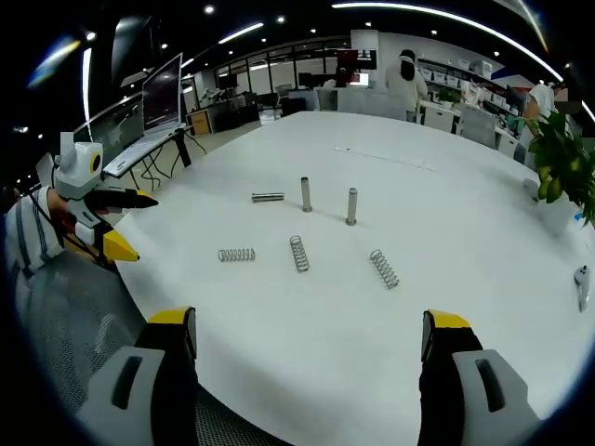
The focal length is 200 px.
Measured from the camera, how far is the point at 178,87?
0.367 m

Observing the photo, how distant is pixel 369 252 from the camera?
0.250 m

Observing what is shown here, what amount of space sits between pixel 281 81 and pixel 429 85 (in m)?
4.166

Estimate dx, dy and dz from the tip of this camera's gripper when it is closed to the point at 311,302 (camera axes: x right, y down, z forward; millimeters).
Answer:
(2, 21, 80)

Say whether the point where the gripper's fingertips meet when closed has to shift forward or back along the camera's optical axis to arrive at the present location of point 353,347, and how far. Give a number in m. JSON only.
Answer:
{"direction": "forward", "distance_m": 0.036}

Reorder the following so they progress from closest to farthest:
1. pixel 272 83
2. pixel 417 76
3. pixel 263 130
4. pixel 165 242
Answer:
pixel 165 242 → pixel 263 130 → pixel 417 76 → pixel 272 83

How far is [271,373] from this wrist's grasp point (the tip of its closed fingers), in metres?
0.088

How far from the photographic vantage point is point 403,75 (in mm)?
1565

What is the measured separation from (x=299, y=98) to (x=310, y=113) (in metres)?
4.022

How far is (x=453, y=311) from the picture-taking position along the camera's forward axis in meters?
0.167

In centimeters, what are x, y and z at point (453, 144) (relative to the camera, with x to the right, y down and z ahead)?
(61.7, -34.7, 60.1)

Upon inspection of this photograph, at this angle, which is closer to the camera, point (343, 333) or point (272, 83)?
point (343, 333)

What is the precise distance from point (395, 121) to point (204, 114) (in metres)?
5.043

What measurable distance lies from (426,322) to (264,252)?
0.220 m

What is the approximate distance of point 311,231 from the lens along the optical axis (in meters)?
0.287

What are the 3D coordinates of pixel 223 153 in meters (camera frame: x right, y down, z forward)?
(-0.286, -0.254, 0.607)

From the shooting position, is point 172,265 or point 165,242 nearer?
point 172,265

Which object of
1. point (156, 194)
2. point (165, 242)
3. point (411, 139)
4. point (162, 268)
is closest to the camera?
point (162, 268)

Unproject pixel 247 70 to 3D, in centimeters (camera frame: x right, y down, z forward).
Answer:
(-179.1, -482.5, 442.4)

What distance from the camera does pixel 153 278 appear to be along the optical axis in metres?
0.235

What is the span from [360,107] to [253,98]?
16.157 ft

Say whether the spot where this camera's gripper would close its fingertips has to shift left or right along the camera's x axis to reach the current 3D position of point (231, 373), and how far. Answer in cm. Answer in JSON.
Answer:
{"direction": "left", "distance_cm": 7.8}

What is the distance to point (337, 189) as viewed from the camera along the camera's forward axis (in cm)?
36.9

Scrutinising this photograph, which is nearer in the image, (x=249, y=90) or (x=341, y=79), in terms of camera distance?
(x=341, y=79)

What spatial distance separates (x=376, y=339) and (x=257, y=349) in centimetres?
12.0

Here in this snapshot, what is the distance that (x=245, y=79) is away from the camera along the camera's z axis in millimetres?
4661

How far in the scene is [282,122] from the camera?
875 millimetres
